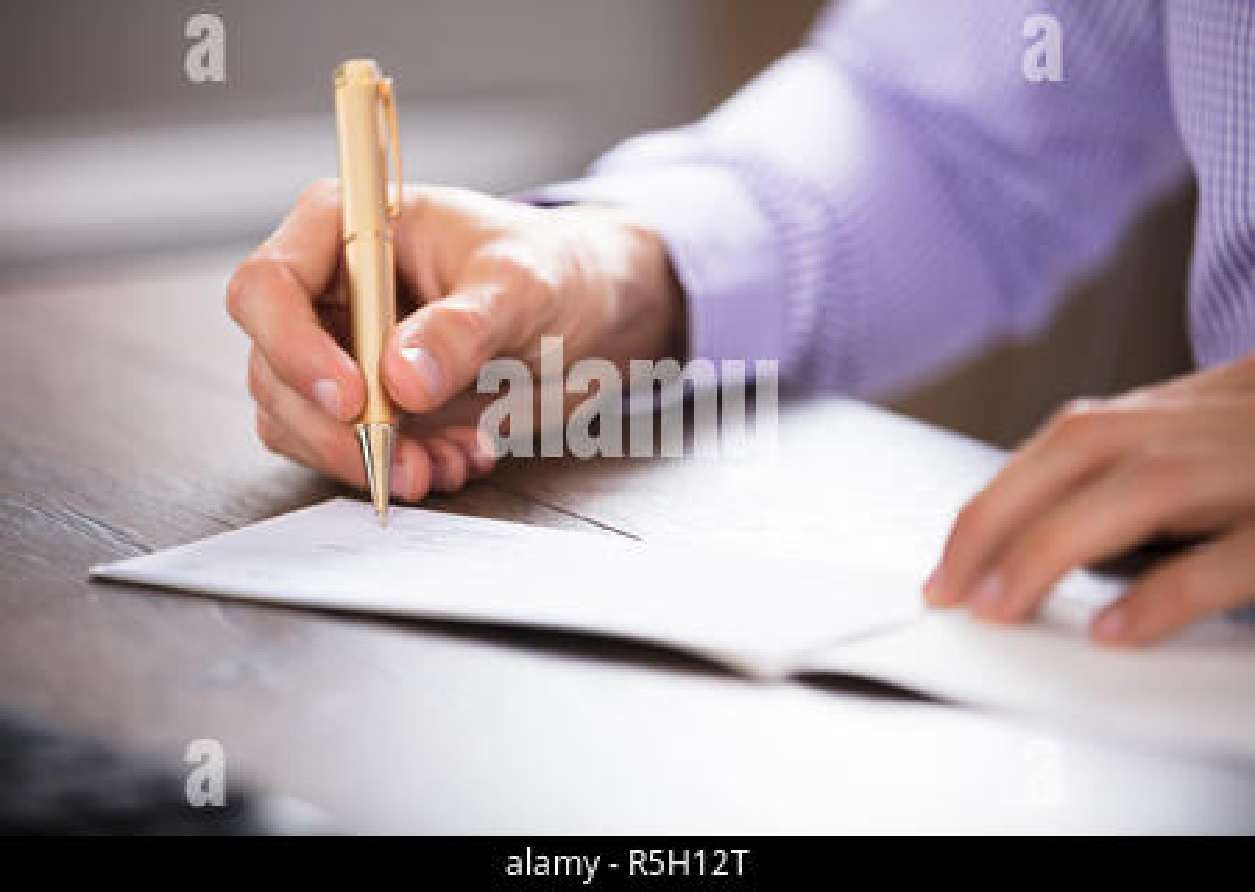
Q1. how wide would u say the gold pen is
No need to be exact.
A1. Approximately 12 millimetres.

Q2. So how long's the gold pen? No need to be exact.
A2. Maybe 125 millimetres.

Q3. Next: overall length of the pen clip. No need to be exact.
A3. Roughly 37 millimetres at its longest.

